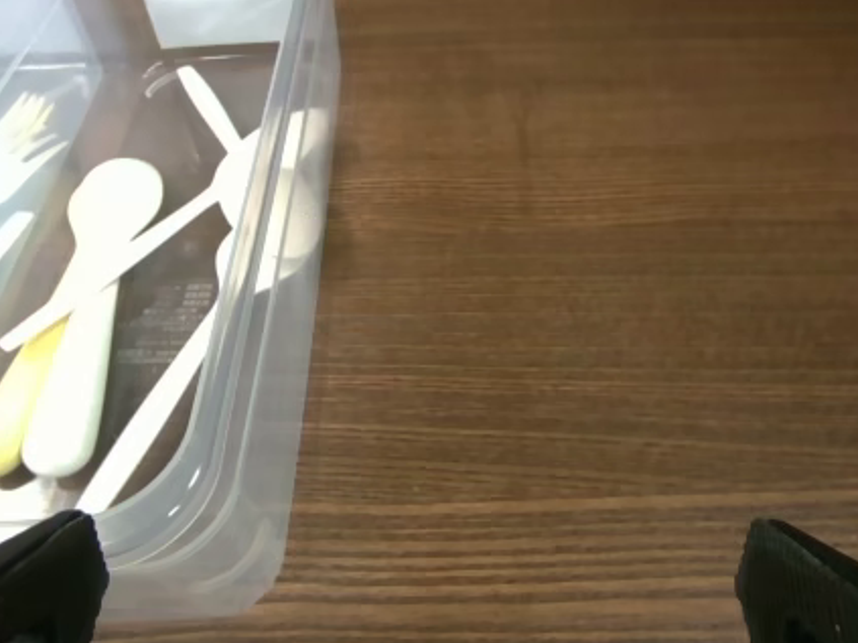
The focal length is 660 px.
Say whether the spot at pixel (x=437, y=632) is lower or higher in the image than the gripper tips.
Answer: lower
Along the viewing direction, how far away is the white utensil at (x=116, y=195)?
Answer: 29.6 cm
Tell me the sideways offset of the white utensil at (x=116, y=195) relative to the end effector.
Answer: left by 13.8 cm
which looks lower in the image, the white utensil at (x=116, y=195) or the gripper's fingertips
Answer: the gripper's fingertips
